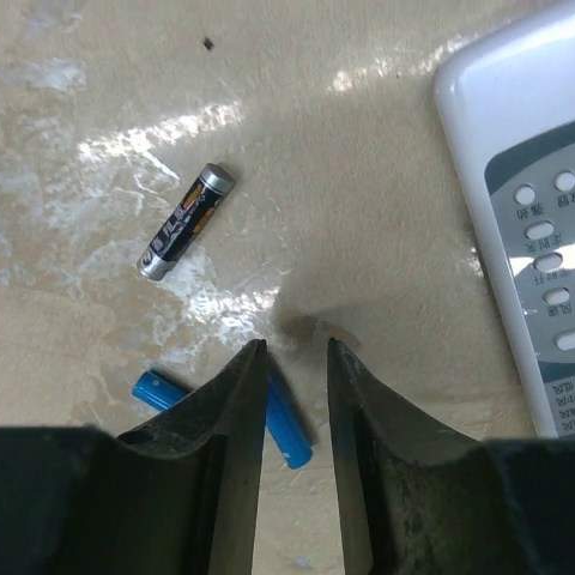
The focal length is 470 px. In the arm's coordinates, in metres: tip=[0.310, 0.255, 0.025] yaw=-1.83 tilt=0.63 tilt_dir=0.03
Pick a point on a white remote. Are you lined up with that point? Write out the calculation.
White remote: pixel (556, 104)
Where the gripper would land if lowered vertically: (303, 338)
Offset right in the image ≈ 0.065 m
Offset up in the image ≈ 0.072 m
Image right, in the arm's axes = (cos(yaw), sin(yaw)) = (cos(-1.83), sin(-1.83)) = (-0.256, -0.967)
Image up, in the arm's axes = (-sin(yaw), cos(yaw)) = (0.967, -0.256)
Move = offset right × image right + offset up × image up = 0.065 × (-0.256, -0.967) + 0.072 × (0.967, -0.256) = (0.053, -0.081) m
New position = tip + move = (0.310, 0.255) + (0.053, -0.081) = (0.363, 0.174) m
Distance to move = √(0.053² + (-0.081)²) = 0.097 m
Lined up (within 0.02 m)? 0.097 ≥ 0.02, so no
